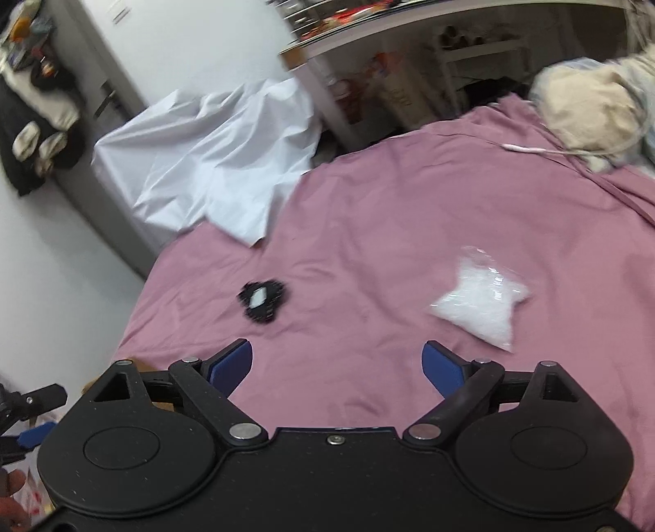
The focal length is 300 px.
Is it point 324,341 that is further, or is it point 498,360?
point 324,341

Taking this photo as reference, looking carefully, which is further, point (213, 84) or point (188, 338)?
point (213, 84)

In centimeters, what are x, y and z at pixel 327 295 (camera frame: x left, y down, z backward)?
(0.8, 2.6, -32.6)

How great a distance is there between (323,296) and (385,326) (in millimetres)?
91

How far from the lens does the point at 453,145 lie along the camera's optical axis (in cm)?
41.8

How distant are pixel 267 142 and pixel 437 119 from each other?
474 millimetres

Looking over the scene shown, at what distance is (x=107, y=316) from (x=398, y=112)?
1.60 m

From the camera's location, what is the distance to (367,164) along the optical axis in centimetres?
46.6

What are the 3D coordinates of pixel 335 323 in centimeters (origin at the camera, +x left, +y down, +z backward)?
(0.0, 5.1, -29.5)

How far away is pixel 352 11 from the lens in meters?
0.57

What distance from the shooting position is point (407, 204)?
0.37 m

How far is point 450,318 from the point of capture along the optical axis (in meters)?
0.22

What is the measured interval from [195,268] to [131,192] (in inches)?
13.49

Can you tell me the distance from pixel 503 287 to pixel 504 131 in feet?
1.02

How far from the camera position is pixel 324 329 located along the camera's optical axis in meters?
0.30

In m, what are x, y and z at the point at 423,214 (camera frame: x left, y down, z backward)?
(-0.103, -0.066, -0.345)

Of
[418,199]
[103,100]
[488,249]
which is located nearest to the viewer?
[488,249]

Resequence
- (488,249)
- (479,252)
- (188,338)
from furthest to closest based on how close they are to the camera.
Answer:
(188,338) → (488,249) → (479,252)

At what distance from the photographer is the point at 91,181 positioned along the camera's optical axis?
107.1 cm

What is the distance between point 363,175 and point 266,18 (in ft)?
2.35

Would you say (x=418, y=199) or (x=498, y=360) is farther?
(x=418, y=199)

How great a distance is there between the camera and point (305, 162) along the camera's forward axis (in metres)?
0.61

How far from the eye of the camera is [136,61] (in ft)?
2.39
